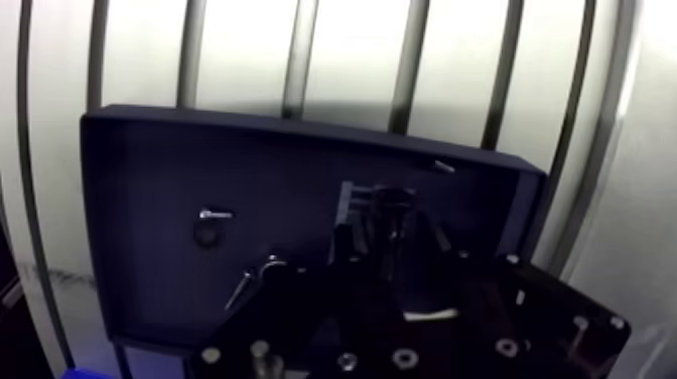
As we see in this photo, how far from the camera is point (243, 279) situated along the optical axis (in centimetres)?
19.3

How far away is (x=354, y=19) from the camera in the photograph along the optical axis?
158 mm

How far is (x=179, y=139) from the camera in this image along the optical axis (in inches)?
6.60

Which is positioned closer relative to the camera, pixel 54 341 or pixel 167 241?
pixel 167 241

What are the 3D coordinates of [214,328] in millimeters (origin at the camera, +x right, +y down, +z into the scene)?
(-62, 76, 205)

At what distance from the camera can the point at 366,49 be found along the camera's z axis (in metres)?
0.164

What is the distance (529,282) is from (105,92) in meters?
0.199

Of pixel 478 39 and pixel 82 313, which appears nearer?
pixel 478 39

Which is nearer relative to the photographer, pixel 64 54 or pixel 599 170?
pixel 64 54

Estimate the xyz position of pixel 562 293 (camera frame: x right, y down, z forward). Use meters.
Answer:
(0.080, 0.034, 0.108)

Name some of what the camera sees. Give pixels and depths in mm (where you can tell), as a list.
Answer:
- small screw (213,214): 178 mm
- longer screw (240,289)
- dark tray (150,161): 170 mm
- shallow black tray (142,181): 174 mm

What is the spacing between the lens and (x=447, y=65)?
167 mm

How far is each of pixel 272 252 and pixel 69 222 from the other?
12.0cm

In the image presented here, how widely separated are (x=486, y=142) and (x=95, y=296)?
244 millimetres

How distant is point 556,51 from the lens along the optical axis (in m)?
0.166

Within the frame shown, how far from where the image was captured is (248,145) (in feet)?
0.559

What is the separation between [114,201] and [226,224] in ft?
0.194

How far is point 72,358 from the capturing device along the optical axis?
8.97 inches
